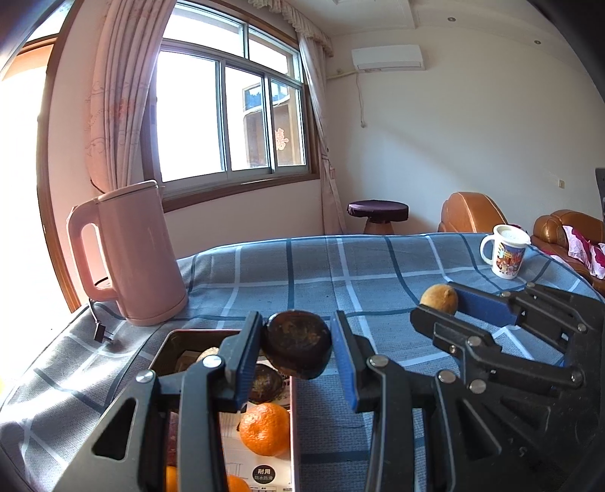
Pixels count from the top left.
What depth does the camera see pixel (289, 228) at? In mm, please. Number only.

2009

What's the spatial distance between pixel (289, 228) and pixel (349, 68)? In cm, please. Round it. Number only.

204

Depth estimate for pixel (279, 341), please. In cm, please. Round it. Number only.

11

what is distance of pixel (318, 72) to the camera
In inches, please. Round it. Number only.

71

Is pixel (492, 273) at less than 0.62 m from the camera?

yes

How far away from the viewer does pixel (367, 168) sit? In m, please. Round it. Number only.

2.38

